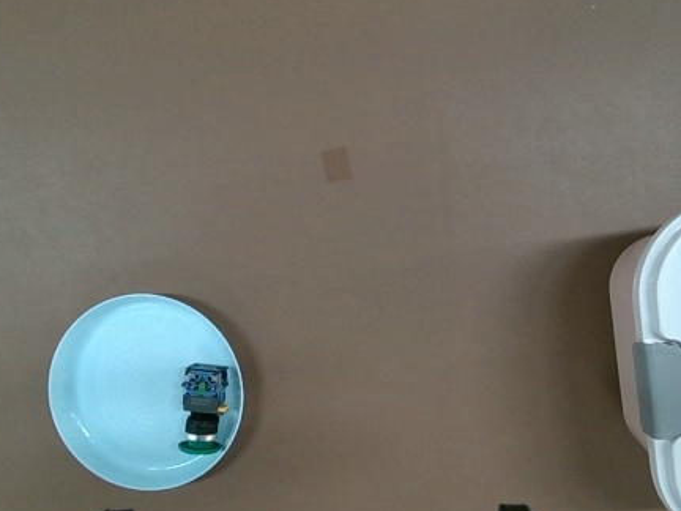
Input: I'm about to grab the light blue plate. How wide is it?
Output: 18.4 cm
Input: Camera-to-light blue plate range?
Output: 58.0 cm
